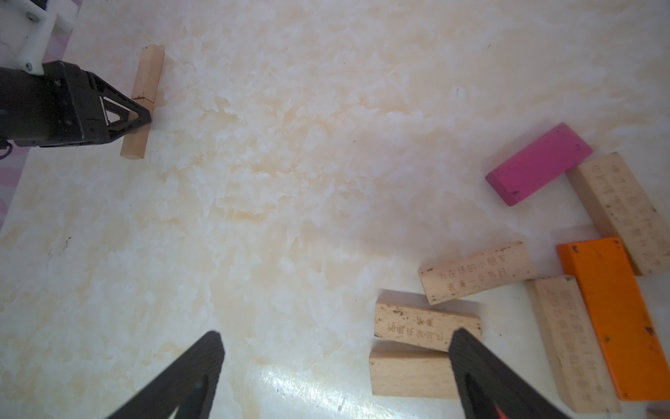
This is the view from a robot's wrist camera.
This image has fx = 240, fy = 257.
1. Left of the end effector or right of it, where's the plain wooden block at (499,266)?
right
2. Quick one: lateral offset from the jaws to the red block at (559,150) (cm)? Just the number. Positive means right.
16.5
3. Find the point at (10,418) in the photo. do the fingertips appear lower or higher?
Higher
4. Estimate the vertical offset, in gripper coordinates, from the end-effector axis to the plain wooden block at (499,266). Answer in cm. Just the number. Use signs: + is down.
2.2
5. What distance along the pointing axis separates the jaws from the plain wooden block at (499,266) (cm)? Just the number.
7.3
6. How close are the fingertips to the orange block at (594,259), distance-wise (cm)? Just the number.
18.6
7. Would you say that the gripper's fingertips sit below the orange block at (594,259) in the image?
Yes
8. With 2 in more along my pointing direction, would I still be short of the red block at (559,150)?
Yes
